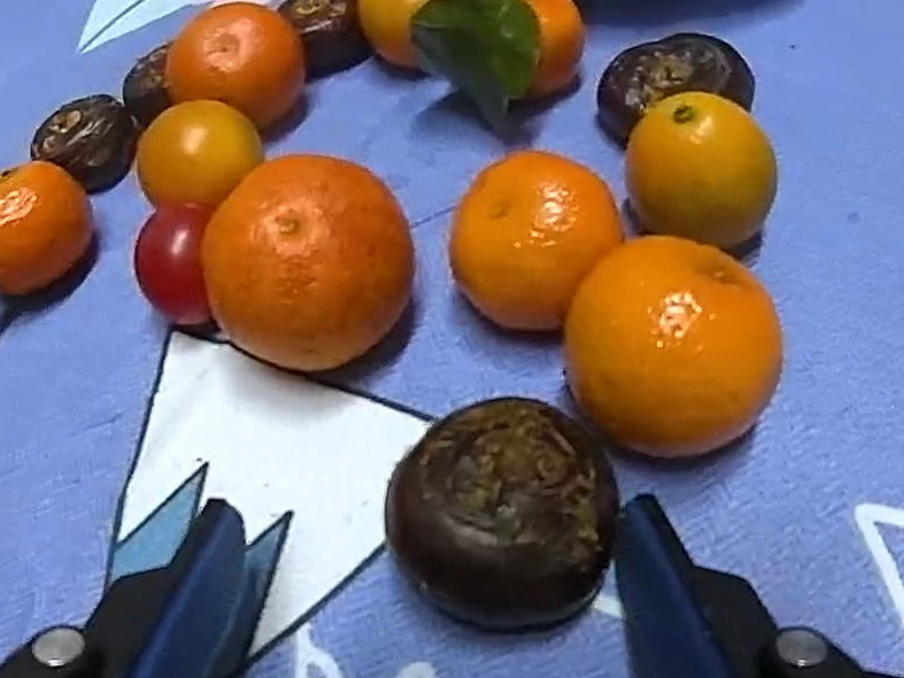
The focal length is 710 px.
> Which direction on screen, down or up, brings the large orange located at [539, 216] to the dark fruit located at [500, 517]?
Down
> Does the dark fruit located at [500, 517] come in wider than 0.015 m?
Yep
